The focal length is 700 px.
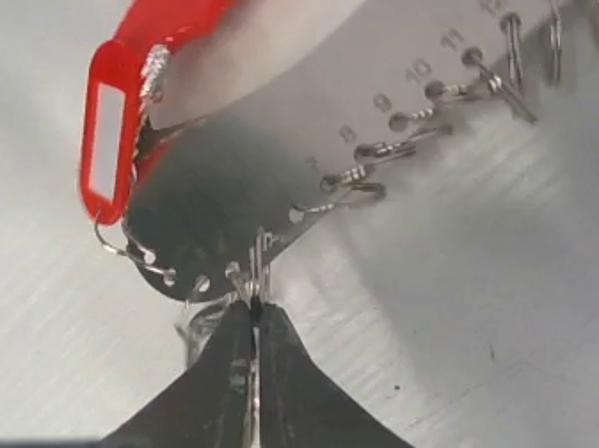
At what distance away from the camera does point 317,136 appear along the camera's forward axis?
0.591ft

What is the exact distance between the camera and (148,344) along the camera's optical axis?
21.0 cm

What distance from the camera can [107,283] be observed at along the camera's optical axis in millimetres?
214

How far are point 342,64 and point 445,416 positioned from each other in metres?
0.094

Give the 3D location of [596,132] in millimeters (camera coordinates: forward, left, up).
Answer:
(162, -67, 21)

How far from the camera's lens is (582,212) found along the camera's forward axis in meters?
0.164

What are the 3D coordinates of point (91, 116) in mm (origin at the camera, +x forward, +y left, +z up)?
(177, 54, 28)

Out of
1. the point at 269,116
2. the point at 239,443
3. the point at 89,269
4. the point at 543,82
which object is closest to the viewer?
the point at 239,443

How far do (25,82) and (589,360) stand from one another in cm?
18.3

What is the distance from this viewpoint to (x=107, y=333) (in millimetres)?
215

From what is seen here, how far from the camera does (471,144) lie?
0.563 ft

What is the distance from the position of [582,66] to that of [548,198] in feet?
0.101

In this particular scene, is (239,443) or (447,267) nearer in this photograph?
(239,443)

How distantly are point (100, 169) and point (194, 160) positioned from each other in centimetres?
2.5

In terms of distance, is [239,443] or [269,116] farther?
[269,116]

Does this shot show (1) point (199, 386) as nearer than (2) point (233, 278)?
Yes

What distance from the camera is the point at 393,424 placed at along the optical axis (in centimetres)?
18.4

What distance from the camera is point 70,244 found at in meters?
0.218

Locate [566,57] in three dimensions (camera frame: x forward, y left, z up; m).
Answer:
(0.163, -0.061, 0.038)

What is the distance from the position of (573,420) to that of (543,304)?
29 mm

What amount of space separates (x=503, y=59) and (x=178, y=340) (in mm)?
118

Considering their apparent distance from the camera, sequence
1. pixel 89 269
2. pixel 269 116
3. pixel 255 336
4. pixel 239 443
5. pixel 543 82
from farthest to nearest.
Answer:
pixel 89 269 → pixel 269 116 → pixel 543 82 → pixel 255 336 → pixel 239 443

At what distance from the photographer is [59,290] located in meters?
0.221
